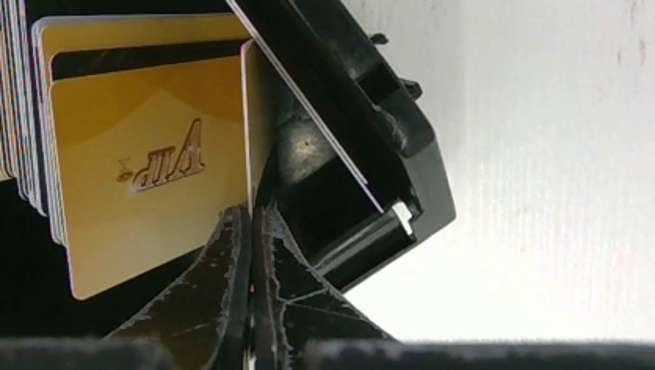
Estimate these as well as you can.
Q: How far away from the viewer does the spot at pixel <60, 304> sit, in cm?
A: 17.6 centimeters.
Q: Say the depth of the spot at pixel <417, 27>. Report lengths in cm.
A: 23.0 centimeters.
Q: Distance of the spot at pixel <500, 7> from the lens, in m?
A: 0.233 meters.
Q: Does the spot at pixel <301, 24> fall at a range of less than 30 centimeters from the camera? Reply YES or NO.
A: YES.
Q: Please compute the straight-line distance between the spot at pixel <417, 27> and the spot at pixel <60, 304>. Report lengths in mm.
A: 143 millimeters.
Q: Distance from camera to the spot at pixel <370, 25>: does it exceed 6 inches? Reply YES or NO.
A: YES.
